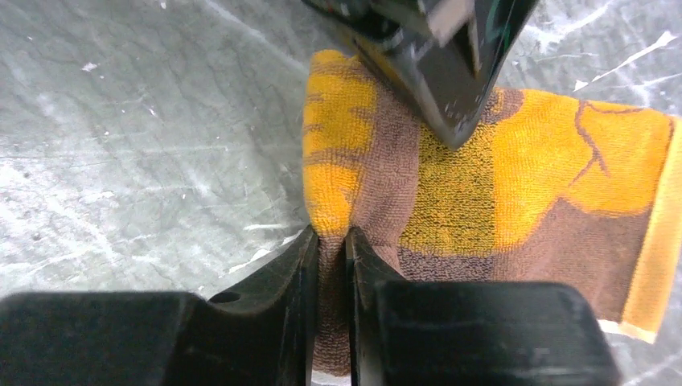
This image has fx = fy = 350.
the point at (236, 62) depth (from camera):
0.143 m
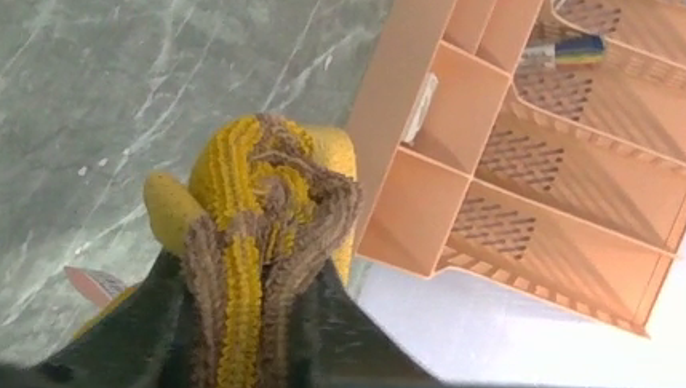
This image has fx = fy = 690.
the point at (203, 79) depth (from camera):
0.300 m
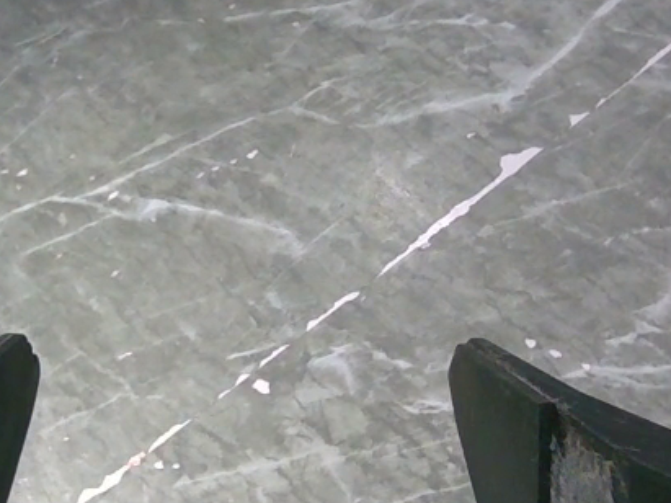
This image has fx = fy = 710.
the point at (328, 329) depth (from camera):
0.336 m
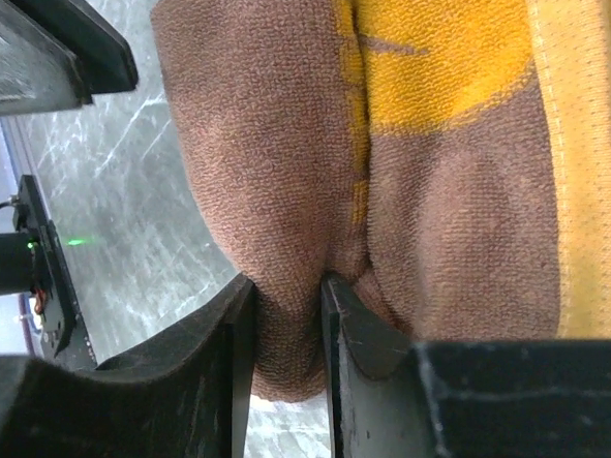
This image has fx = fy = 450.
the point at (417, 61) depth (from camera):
0.125 m
